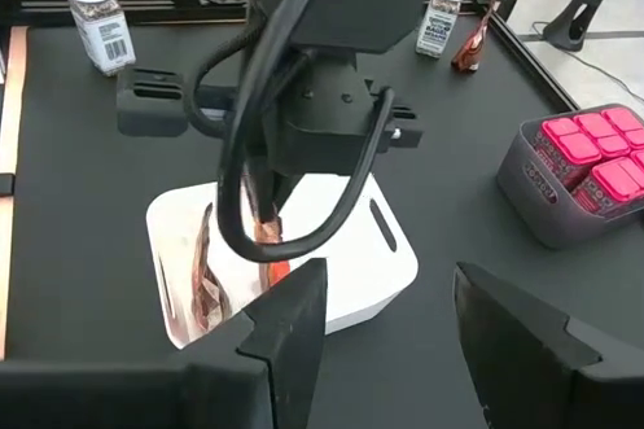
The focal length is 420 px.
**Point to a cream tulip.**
no cream tulip visible

**Could you tell me how far to the left or right the grey bin located at <537, 192> is from the fingers? Measure in centimetres. No need to be exact. Leave out the unit. Use signs: + is right.**
+19

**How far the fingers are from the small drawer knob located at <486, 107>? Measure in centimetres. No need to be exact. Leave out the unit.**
not in this picture

